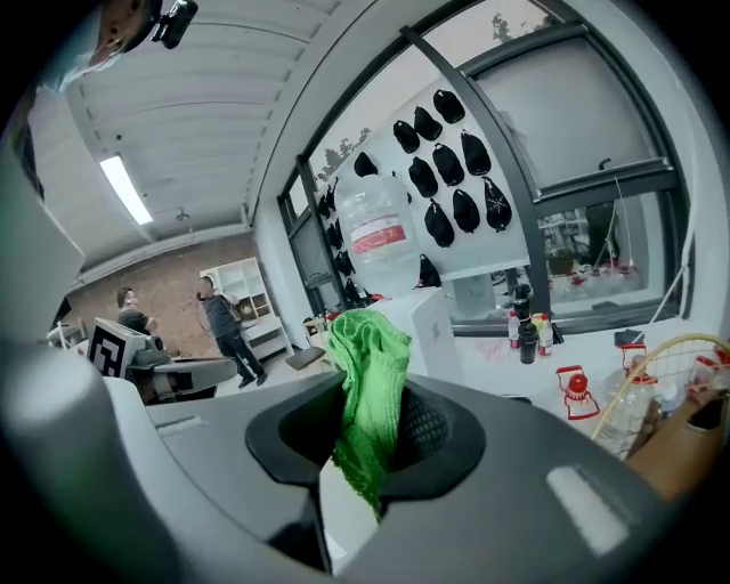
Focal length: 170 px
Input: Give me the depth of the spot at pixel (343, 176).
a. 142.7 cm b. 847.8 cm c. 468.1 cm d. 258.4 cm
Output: a
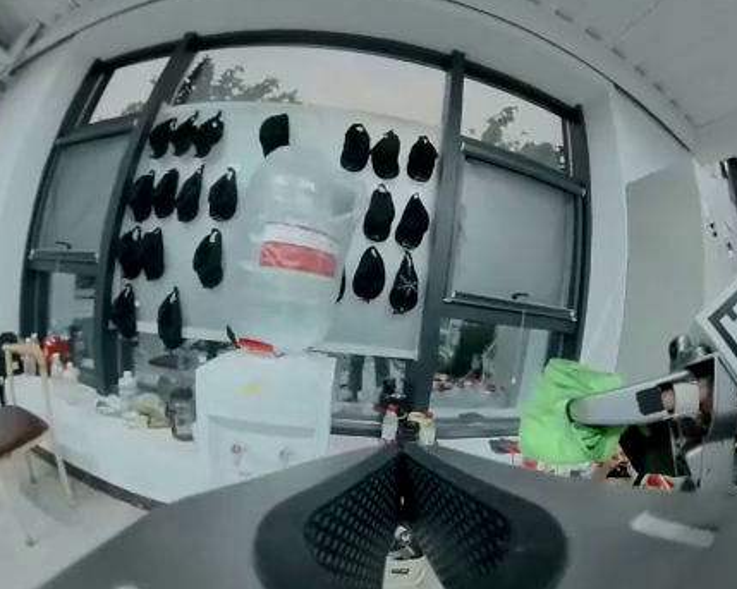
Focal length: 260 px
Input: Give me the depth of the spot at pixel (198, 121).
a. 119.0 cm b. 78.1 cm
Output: a
